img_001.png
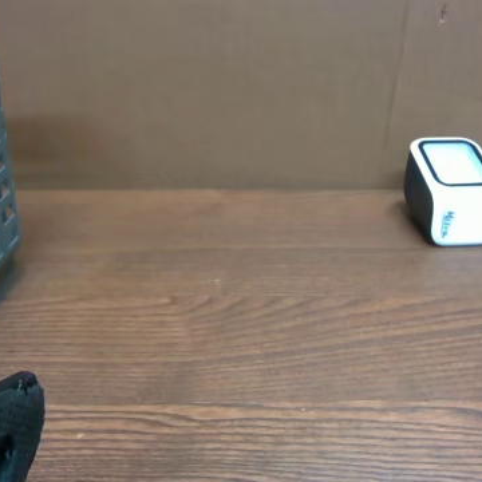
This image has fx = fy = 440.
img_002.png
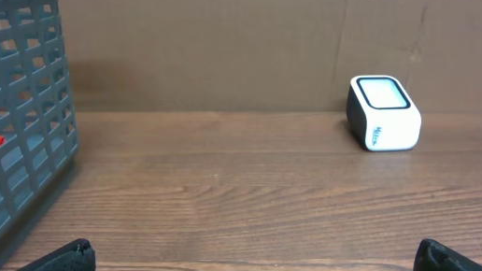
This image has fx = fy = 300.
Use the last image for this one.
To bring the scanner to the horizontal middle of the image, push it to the left.
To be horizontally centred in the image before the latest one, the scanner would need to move left.
